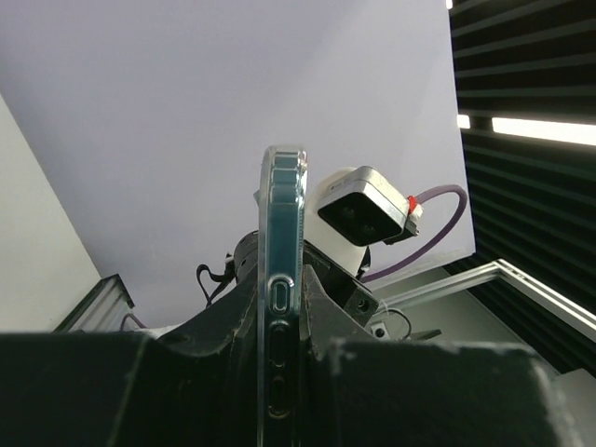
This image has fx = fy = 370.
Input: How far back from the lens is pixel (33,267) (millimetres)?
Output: 614
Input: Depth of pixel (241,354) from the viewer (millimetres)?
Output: 75
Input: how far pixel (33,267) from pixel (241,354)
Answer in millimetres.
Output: 693
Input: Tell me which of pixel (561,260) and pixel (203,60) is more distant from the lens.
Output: pixel (561,260)
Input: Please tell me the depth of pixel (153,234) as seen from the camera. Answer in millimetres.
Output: 843
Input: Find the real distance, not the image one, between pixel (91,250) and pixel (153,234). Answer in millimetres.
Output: 143
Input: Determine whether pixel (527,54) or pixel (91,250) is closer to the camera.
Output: pixel (91,250)
